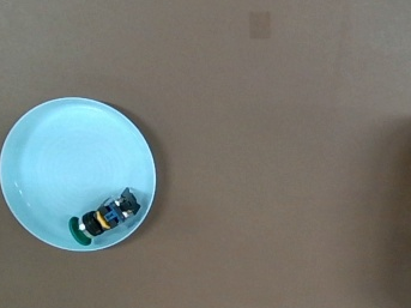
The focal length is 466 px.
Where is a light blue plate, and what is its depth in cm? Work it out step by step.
Position in the image: (61, 146)
Edge pixels: (78, 97), (78, 251)
Apparent span = 251 - 97 = 154 px
Actual span ~ 18.2 cm
Distance = focal length * actual span / apparent span = 466 * 18.2 / 154 = 55.1 cm
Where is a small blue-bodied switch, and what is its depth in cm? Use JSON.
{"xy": [110, 215], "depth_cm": 52.9}
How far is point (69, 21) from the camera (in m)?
0.53
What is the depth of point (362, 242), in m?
0.57
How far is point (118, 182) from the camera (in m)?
0.56
